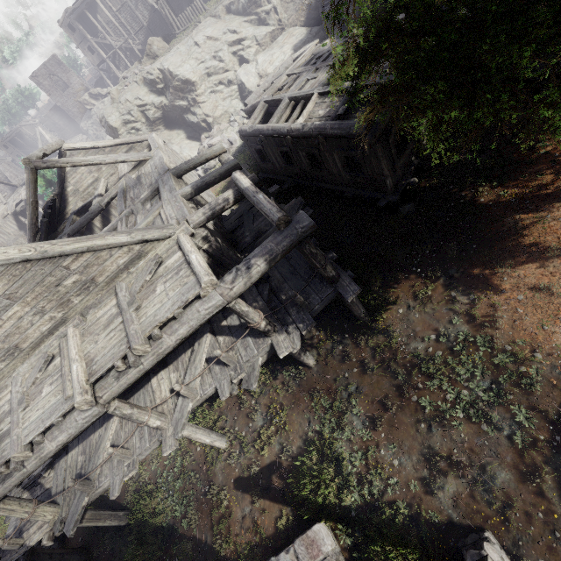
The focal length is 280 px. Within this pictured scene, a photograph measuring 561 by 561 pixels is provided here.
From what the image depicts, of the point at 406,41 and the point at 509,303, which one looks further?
the point at 509,303

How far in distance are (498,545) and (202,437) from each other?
778cm

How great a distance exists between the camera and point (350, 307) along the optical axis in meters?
9.05

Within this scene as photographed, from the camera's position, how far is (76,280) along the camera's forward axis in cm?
759

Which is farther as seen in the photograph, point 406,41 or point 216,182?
point 216,182

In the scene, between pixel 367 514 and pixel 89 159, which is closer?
pixel 367 514

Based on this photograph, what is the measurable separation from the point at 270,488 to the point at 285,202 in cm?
1278

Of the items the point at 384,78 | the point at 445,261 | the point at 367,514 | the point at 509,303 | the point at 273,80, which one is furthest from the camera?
the point at 273,80

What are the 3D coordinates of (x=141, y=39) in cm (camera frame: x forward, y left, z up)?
(4175, 2068, 3594)

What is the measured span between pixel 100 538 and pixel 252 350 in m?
10.1

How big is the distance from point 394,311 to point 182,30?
3355 cm

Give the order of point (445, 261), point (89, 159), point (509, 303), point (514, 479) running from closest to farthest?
point (514, 479) < point (509, 303) < point (445, 261) < point (89, 159)

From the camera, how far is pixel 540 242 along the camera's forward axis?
815 centimetres

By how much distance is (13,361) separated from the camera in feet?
26.9

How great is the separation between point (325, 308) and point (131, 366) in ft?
22.1

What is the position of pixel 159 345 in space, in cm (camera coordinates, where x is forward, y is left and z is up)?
(701, 301, -163)

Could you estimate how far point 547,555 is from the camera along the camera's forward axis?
5.44 m

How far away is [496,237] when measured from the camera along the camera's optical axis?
29.0 ft

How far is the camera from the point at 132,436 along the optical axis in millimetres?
8828

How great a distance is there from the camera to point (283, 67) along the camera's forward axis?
17859 mm

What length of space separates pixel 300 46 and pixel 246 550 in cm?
3026

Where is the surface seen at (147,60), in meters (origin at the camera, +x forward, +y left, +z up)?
(27.05, 12.81, 21.26)

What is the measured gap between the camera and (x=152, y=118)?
82.1 feet
